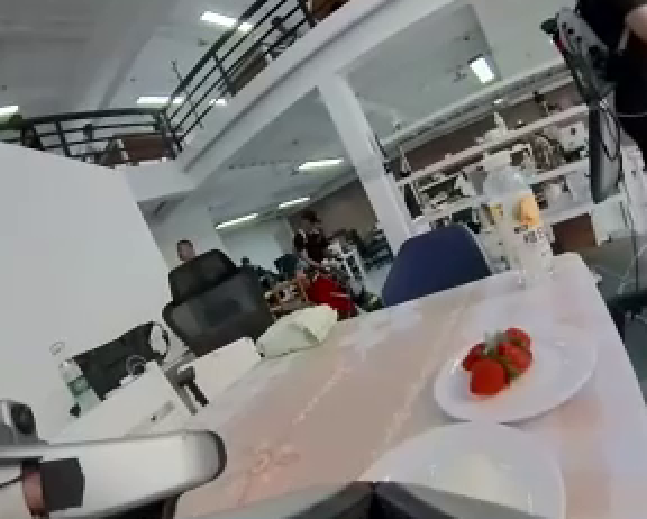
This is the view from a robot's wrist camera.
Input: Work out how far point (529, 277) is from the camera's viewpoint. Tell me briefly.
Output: Looks like 42.6 cm.
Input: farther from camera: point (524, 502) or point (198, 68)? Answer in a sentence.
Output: My answer is point (198, 68).
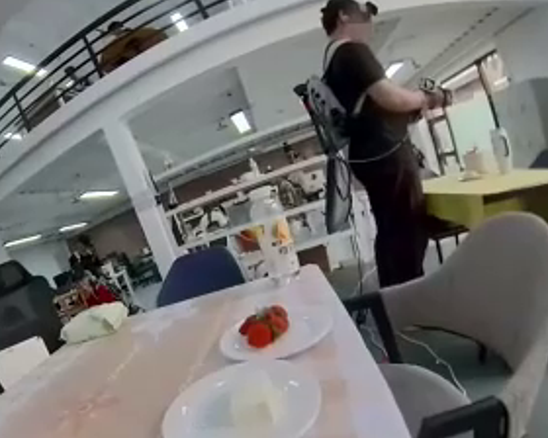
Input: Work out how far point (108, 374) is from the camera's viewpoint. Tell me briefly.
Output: Looks like 37.4 cm.
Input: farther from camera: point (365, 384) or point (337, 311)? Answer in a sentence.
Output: My answer is point (337, 311).
